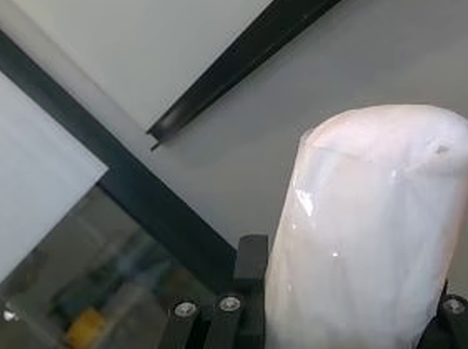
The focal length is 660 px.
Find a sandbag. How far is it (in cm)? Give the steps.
Position in the image: (368, 216)
Edges: (279, 222), (449, 268)
Apparent size = √((449 − 279)² + (268 − 222)²) = 176 px
Actual size ≈ 3.7 cm
Depth = focal length × actual size / apparent size = 660 × 3.7 / 176 = 13.9 cm
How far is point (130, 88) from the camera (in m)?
1.710
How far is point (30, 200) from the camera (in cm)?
214.7
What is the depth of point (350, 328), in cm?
13.7
